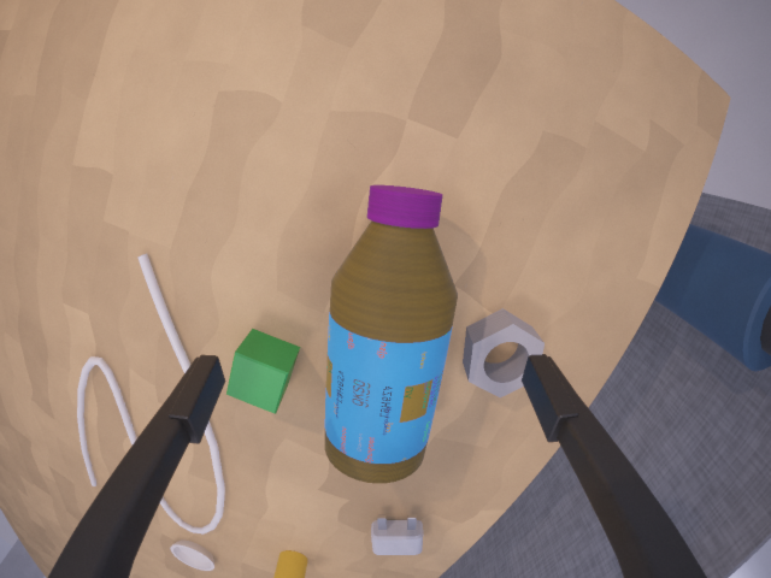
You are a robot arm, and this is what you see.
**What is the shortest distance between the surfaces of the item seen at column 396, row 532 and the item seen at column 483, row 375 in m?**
0.13

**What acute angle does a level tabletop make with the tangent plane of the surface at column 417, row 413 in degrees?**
36

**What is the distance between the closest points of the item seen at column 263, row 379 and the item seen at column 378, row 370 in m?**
0.02

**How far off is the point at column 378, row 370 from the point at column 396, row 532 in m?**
0.18

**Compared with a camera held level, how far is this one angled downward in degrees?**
70

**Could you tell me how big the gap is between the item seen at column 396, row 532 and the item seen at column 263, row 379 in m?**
0.12

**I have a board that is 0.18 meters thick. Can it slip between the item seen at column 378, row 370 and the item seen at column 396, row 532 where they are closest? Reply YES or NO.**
NO

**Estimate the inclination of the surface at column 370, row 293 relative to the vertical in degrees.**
54

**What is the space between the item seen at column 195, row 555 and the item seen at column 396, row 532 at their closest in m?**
0.18

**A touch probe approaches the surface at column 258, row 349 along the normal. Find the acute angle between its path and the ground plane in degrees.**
0

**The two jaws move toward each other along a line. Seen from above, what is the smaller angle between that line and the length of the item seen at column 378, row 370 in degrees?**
85

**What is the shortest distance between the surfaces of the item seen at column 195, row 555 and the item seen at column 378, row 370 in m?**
0.25

